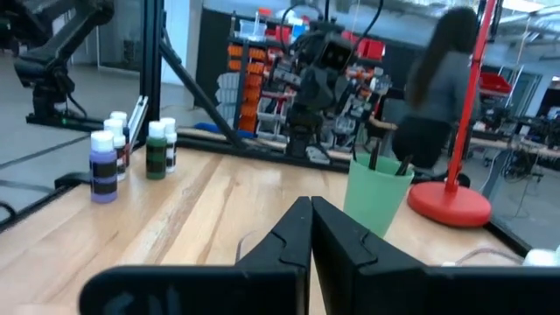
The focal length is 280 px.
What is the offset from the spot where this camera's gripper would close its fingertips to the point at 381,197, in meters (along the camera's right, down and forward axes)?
(0.118, 0.031, 0.257)

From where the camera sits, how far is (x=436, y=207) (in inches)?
20.58

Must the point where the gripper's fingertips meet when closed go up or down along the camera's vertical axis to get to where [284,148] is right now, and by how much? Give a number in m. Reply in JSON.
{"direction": "up", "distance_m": 0.045}

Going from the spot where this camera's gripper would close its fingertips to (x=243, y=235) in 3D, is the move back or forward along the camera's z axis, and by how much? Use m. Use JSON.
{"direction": "forward", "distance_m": 0.281}

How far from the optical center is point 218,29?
3463 millimetres

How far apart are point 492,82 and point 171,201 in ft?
14.547

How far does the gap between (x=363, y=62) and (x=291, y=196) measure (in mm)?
1821

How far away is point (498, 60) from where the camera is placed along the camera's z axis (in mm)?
4401

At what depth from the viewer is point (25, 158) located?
211.8 cm

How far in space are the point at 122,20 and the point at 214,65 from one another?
197.3cm

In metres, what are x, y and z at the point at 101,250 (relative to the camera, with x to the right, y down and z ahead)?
(-0.203, 0.104, 0.319)

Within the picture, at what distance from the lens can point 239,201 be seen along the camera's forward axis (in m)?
0.479

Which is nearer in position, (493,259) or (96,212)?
(96,212)

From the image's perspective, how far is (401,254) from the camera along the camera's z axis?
63mm

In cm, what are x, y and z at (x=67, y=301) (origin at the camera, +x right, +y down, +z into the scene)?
(-19.2, 12.8, 25.3)

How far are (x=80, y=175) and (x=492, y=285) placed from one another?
1.793 feet

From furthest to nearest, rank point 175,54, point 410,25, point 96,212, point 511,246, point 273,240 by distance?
1. point 410,25
2. point 175,54
3. point 511,246
4. point 96,212
5. point 273,240

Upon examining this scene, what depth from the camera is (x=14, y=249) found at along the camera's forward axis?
11.77 inches

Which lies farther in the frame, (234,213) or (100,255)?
(234,213)

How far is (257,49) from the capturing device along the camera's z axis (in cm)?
239.0

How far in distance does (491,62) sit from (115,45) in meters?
5.861

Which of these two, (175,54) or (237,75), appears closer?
(175,54)

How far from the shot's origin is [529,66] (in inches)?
169.86

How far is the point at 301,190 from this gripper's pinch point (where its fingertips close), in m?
0.455

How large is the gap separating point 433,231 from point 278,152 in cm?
37.9

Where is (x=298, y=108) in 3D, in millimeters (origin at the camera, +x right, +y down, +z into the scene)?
(40, -114, 649)

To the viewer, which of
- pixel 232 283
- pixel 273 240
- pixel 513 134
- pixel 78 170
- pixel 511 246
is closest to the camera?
pixel 232 283
